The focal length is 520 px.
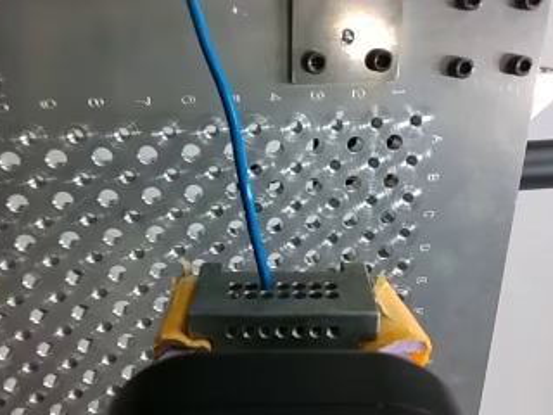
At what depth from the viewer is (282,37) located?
235mm

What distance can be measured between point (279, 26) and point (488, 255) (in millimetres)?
169

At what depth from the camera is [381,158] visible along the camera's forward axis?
0.26 m

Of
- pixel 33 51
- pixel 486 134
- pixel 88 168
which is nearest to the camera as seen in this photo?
pixel 33 51

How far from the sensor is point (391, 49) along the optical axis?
24.0 centimetres

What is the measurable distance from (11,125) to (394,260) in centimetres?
20.0

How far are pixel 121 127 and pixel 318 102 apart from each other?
0.301 ft

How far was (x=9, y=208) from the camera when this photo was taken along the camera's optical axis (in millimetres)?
241

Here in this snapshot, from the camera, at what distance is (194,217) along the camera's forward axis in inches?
10.12

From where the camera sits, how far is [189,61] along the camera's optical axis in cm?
23.2

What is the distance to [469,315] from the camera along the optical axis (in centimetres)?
30.5

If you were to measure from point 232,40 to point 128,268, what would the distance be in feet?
0.40

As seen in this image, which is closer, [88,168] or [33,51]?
[33,51]

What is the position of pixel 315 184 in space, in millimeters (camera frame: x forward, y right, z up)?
(266, 20, 12)

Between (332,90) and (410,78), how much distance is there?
3.8 centimetres

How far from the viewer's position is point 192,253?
263 mm

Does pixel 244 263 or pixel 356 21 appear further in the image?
pixel 244 263

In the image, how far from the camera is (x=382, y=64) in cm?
24.2

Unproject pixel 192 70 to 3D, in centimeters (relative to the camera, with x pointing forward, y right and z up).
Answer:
(23.4, -3.7, 6.1)

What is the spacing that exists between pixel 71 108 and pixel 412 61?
157 mm

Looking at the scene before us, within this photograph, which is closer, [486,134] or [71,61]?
[71,61]

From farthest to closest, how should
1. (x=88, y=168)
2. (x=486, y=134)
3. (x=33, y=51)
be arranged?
(x=486, y=134), (x=88, y=168), (x=33, y=51)

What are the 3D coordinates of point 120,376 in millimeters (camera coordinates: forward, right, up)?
(280, -85, -92)
